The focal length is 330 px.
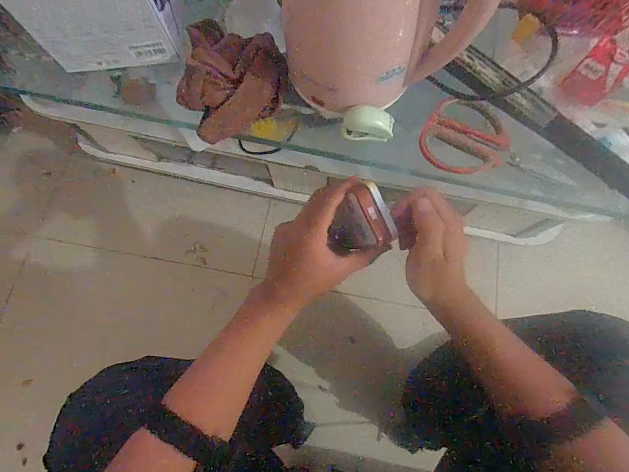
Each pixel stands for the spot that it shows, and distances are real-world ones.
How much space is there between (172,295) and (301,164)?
50.1cm

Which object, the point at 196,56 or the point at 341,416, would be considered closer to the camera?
the point at 196,56

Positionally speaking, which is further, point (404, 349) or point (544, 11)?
point (404, 349)

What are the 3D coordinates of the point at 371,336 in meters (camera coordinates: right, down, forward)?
(0.139, 0.245, 0.806)

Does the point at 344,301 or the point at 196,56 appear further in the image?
the point at 344,301

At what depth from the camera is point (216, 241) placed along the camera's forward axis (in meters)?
0.887

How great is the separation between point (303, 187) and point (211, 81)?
0.385 metres

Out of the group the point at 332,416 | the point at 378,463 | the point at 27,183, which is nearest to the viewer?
the point at 378,463

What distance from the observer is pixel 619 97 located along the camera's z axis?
40.0cm

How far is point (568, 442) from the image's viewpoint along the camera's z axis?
0.313 m

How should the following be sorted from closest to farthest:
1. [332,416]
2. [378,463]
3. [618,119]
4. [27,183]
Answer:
[618,119] < [378,463] < [332,416] < [27,183]

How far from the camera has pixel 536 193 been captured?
1.296 ft

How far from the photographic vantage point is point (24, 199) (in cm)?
101.8

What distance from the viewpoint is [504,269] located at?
84.1 centimetres

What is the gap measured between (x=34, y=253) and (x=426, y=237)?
3.436ft

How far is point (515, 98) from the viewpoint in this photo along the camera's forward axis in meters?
0.399

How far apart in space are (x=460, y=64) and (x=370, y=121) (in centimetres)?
13.9

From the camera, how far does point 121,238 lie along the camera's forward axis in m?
0.929

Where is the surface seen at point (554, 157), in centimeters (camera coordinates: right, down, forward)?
(29.2, -9.6, 40.2)

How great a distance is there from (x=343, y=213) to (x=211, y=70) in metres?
0.242

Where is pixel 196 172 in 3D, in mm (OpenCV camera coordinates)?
(-294, -159, 824)

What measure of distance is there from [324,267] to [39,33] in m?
0.442

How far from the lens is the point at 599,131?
0.399 metres
